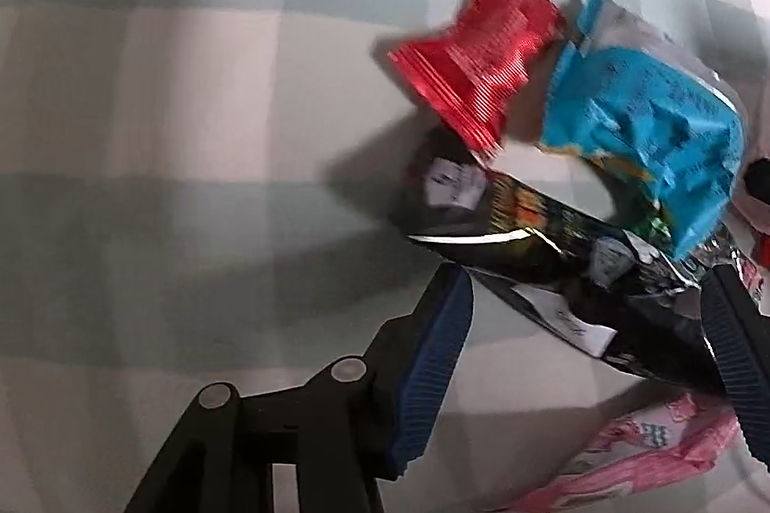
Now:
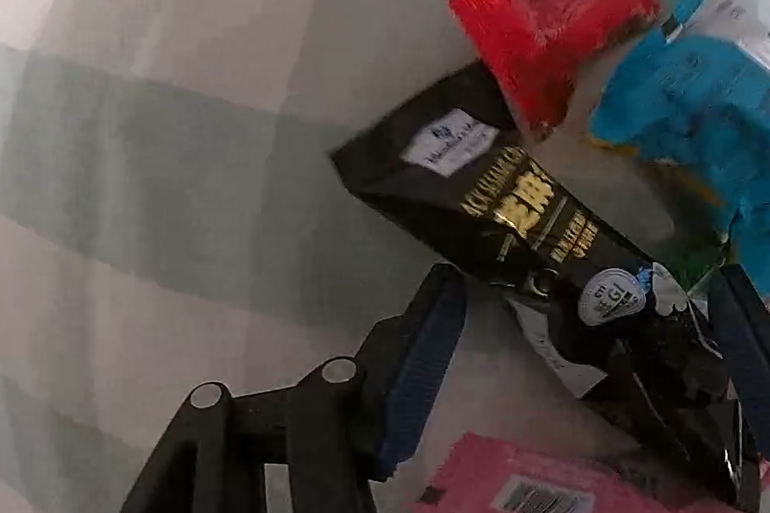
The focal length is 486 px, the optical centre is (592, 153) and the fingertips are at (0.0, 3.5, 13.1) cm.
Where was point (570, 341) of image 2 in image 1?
[583, 309]
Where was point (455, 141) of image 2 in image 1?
[457, 182]
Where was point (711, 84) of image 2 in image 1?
[630, 87]
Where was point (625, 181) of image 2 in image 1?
[570, 175]
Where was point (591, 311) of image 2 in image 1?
[599, 273]
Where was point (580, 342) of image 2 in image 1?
[589, 309]
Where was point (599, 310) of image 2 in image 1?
[604, 272]
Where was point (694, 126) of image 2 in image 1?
[623, 123]
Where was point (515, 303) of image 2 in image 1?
[524, 289]
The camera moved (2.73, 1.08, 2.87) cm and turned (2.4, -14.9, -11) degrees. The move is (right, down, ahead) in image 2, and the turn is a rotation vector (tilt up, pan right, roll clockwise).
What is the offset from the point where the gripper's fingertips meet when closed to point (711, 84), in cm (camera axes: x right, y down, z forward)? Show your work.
Match in image 1: (630, 87)
Lens distortion: small
Without the rotation = (630, 87) rotated by (-2.4, 14.9, 11) degrees = (773, 126)
Disparity in x = 773 − 711 = 62 px
Pixels from centre = 773 − 592 = 181 px
Depth = (focal length × move right − pixels from centre × move ahead) ÷ disparity = (486 × 2.73 − 181 × 2.87) ÷ 62 = (1326.78 − 519.47) ÷ 62 = 807.31 ÷ 62 = 13.0 cm
Right of the camera = (x − centre x) × depth ÷ focal length = (711 − 592) × 13.0 ÷ 486 = 3.2 cm
Down from the camera = (y − centre y) × depth ÷ focal length = (84 − 153) × 13.0 ÷ 486 = -1.8 cm
Offset = (right, down, depth) − fingertips = (3.2, -1.8, 13.0) − (0.0, 3.5, 13.1) = (3.2, -5.3, -0.1) cm
Would closing now pinch that exact spot? no
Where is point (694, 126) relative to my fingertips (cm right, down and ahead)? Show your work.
Match in image 1: (623, 123)
Lens distortion: small
Without the rotation = (623, 123) rotated by (-2.4, 14.9, 11) degrees = (758, 162)
Disparity in x = 758 − 694 = 64 px
Pixels from centre = 758 − 592 = 166 px
Depth = (focal length × move right − pixels from centre × move ahead) ÷ disparity = (486 × 2.73 − 166 × 2.87) ÷ 64 = (1326.78 − 476.42) ÷ 64 = 850.36 ÷ 64 = 13.3 cm
Right of the camera = (x − centre x) × depth ÷ focal length = (694 − 592) × 13.3 ÷ 486 = 2.8 cm
Down from the camera = (y − centre y) × depth ÷ focal length = (126 − 153) × 13.3 ÷ 486 = -0.7 cm
Offset = (right, down, depth) − fingertips = (2.8, -0.7, 13.3) − (0.0, 3.5, 13.1) = (2.8, -4.2, 0.2) cm
Would closing now pinch that exact spot? no
